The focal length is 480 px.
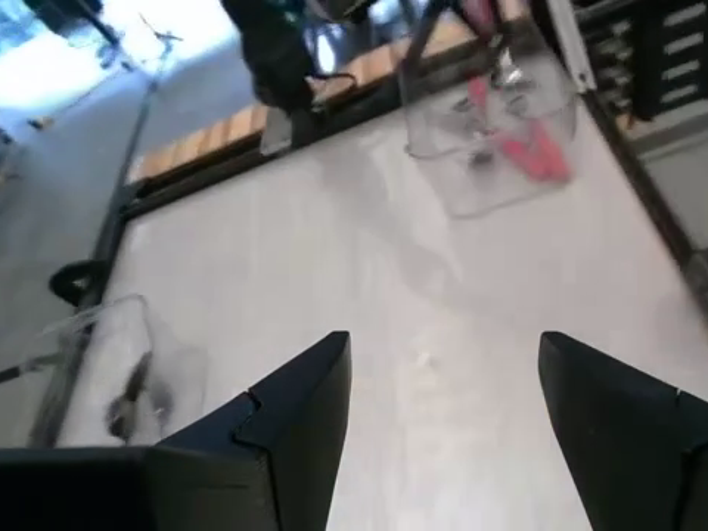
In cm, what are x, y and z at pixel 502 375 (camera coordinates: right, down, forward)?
(14.1, 10.5, 44.2)

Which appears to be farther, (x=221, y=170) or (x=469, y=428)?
(x=221, y=170)

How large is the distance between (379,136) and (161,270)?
388 millimetres

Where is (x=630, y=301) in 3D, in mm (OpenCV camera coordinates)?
(276, 36, 450)

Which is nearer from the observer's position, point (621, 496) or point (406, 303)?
point (621, 496)

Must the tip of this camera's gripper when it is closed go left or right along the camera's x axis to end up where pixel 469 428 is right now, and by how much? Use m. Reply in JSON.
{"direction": "right", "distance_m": 0.083}

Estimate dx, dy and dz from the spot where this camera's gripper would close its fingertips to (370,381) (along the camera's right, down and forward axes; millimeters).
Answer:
(-3, 96, 372)

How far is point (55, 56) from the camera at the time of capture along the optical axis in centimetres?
365.8

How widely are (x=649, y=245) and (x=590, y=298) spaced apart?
0.309 ft

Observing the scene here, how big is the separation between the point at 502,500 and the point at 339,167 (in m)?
0.529

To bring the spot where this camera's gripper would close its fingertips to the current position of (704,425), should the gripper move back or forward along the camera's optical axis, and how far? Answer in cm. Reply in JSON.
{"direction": "back", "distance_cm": 4.9}

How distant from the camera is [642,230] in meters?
0.495

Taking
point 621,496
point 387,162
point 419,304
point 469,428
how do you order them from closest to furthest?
point 621,496, point 469,428, point 419,304, point 387,162

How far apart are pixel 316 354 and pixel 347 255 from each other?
0.520 meters

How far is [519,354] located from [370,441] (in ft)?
0.539

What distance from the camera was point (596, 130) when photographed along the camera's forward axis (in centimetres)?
57.9

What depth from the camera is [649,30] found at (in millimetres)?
631

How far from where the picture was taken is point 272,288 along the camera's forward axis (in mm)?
613

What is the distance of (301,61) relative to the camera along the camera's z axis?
0.722 metres

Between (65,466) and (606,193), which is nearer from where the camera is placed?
(65,466)

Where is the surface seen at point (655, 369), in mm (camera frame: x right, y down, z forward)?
(268, 93, 397)

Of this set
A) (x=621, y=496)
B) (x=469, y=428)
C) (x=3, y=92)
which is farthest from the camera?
(x=3, y=92)

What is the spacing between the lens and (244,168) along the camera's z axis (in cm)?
81.0

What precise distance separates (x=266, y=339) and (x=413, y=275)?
7.29 inches

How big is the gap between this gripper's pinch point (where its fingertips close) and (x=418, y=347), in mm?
391

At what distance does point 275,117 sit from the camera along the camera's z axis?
2.655 feet

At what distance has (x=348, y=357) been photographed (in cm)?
10.3
